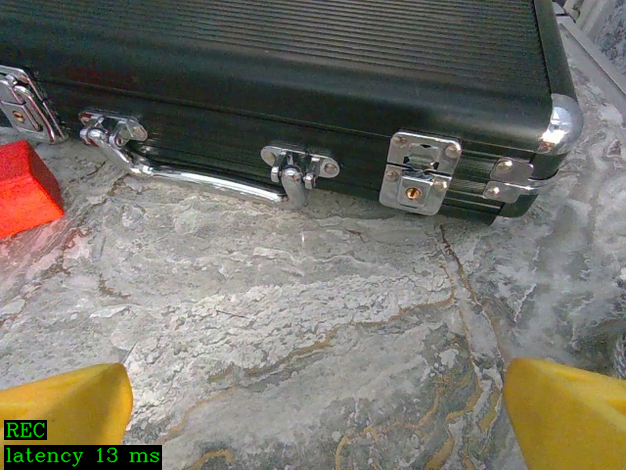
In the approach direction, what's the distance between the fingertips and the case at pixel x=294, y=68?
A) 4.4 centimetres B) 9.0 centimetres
B)
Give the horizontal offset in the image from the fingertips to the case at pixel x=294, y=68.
Left by 0.9 centimetres
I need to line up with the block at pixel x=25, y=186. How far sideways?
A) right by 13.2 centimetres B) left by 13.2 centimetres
B)
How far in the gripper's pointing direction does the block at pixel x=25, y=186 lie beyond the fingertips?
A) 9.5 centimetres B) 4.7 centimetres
A)
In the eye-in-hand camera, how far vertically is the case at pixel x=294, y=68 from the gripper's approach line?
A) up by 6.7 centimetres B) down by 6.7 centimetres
A)
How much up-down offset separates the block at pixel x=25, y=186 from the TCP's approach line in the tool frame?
Up by 1.9 centimetres
